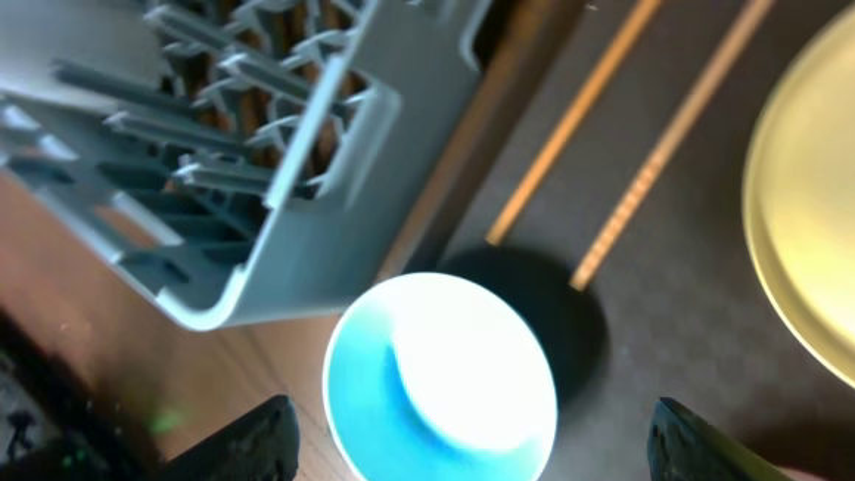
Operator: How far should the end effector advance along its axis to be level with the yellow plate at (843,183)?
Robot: approximately 133 mm
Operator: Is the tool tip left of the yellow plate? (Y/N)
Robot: Y
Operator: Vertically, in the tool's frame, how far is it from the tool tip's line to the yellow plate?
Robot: up by 17 mm
